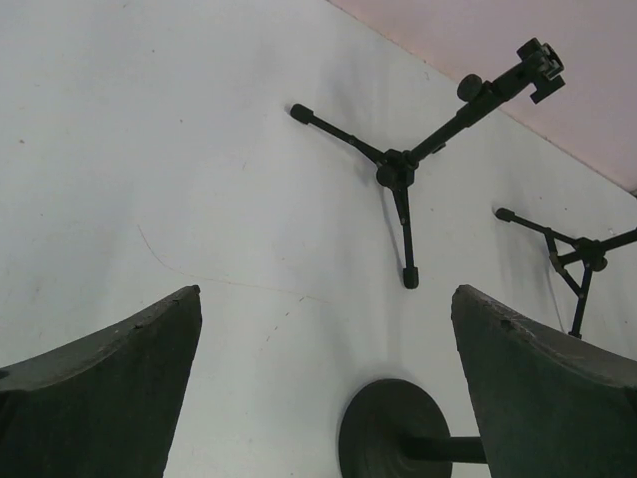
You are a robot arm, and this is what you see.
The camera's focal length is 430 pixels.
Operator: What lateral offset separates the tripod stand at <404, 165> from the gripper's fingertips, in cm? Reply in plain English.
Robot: Laterally, the tripod stand at <404, 165> lies away from the gripper tips by 7.7 cm right.
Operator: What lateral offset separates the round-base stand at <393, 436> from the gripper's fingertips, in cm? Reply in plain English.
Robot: Laterally, the round-base stand at <393, 436> lies away from the gripper tips by 5.2 cm right.
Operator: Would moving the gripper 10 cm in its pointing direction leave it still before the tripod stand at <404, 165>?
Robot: yes
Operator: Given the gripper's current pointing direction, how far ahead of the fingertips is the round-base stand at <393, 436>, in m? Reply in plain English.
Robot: In the gripper's forward direction, the gap from the tips to the round-base stand at <393, 436> measures 0.020 m.
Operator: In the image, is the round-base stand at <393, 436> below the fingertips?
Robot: Yes.
